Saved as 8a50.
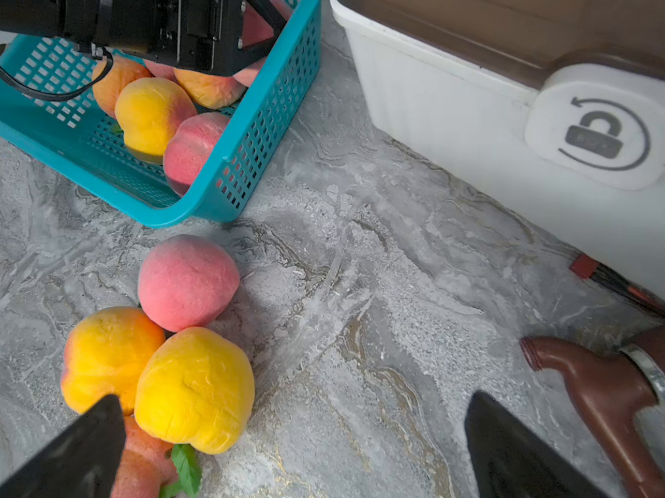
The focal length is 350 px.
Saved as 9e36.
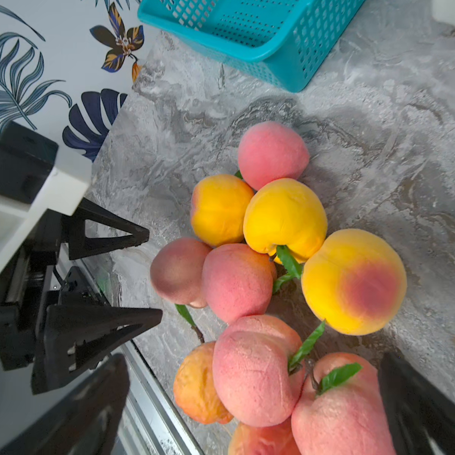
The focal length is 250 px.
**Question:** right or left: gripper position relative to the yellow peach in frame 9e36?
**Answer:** Left.

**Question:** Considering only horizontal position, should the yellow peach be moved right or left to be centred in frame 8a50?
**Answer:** Right.

